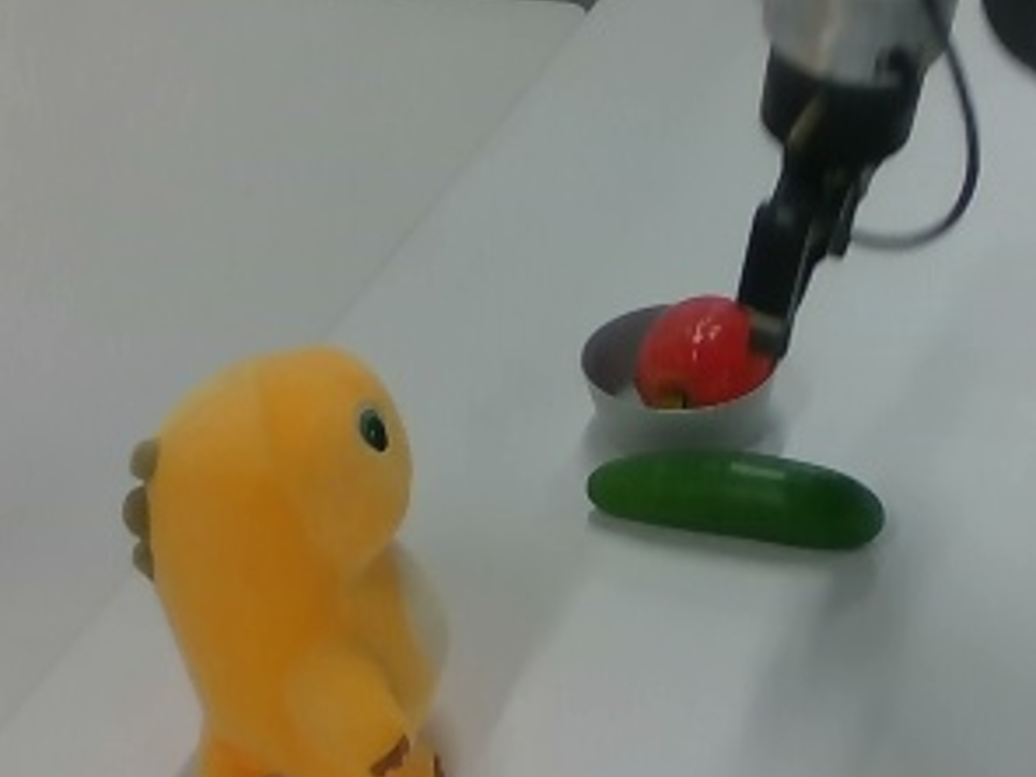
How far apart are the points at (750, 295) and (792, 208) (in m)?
0.050
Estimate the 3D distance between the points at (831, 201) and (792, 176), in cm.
3.1
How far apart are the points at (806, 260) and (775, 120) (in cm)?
7.4
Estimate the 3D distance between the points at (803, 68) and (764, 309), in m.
0.119
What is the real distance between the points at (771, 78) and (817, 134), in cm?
3.5
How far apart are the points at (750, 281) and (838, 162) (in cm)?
7.1
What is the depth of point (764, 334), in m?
1.076
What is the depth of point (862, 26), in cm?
95.2
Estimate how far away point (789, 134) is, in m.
1.016
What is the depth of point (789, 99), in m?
1.005
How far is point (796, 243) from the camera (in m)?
1.013
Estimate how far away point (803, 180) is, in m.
1.027
